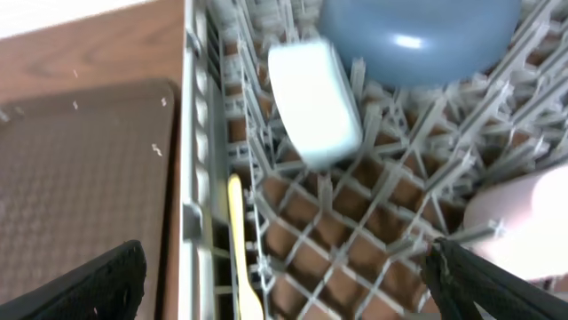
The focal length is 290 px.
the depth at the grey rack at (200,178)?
9.8 in
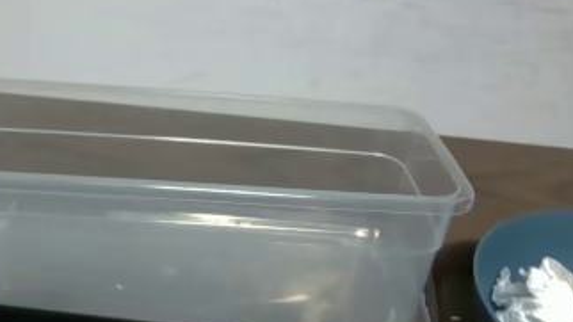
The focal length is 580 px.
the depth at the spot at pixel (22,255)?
11.4 in
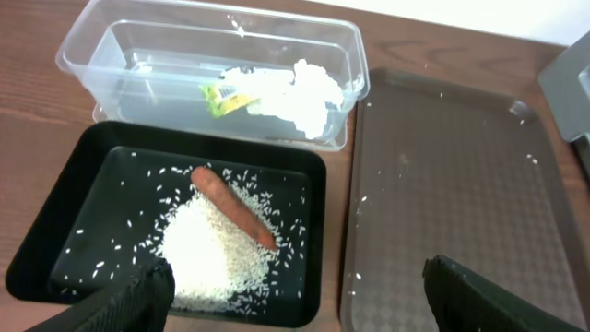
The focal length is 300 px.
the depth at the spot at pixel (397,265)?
13.3 in
